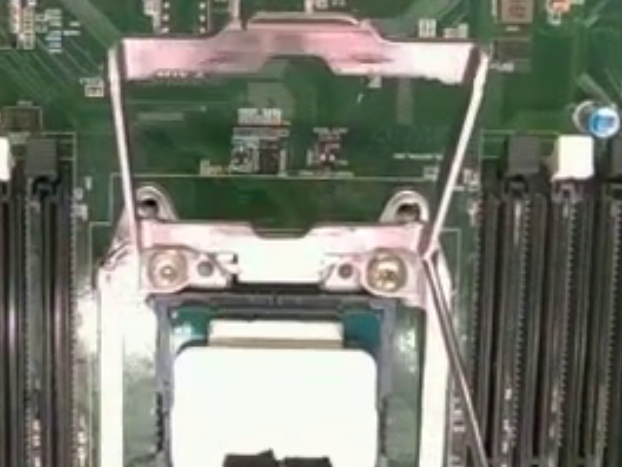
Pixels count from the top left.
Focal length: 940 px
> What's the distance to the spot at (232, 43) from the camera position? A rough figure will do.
roughly 15cm
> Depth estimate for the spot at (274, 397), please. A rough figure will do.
roughly 20cm
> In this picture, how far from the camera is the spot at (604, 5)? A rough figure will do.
roughly 20cm
